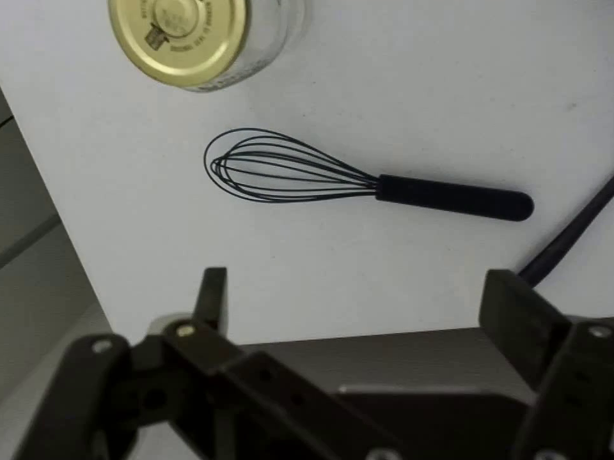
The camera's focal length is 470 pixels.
1. Please report the distance between the lens and the spot at pixel (x=608, y=130).
0.372 m
2. Please report the distance between the lens and the spot at pixel (x=296, y=242).
0.445 m
3. Please report the distance between the lens and the spot at pixel (x=409, y=352).
0.713 m
